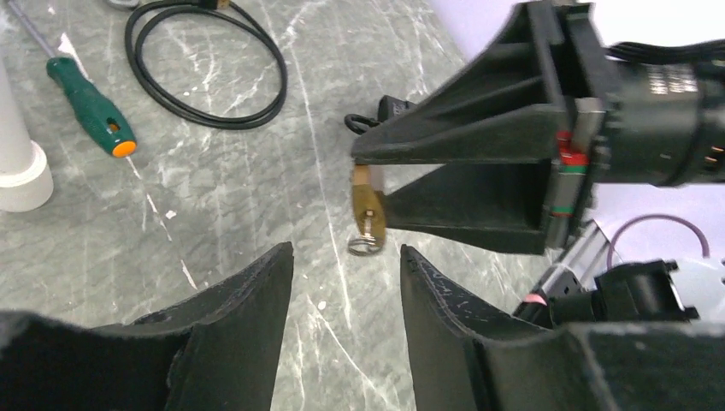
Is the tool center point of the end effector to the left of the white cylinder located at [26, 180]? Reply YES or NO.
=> NO
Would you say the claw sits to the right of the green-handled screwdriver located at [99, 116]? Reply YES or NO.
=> YES
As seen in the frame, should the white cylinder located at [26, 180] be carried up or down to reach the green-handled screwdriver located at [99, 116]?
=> up
